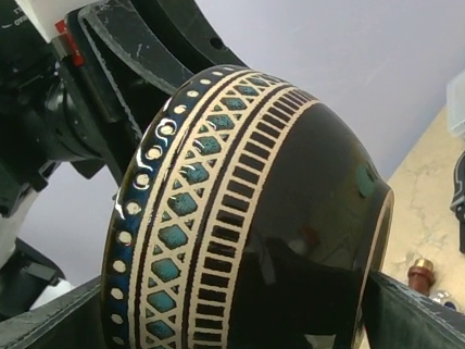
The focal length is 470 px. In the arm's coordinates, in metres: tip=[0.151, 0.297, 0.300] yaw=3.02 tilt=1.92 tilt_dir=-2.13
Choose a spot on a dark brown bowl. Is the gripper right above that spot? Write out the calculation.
Dark brown bowl: at (253, 244)
Spot straight below the gripper: below the picture
Offset right in the picture ~ 0.020 m
Offset up in the picture ~ -0.030 m, ignoring height (the point only appears above the landing spot because of the viewpoint)
Picture right, in the arm's axes = (cos(yaw), sin(yaw)) = (cos(3.02), sin(3.02)) = (-0.993, 0.121)
Picture up, in the arm's axes = (-sin(yaw), cos(yaw)) = (-0.121, -0.993)
Move = offset right * picture right + offset up * picture up = 0.020 * (-0.993, 0.121) + (-0.030) * (-0.121, -0.993) = (-0.016, 0.032) m
Goal = tip + move = (0.151, 0.297) + (-0.016, 0.032) = (0.135, 0.329) m
Distance to move = sqrt((-0.016)**2 + 0.032**2) = 0.036 m
Lined up (within 0.02 m)? 0.036 >= 0.02, so no
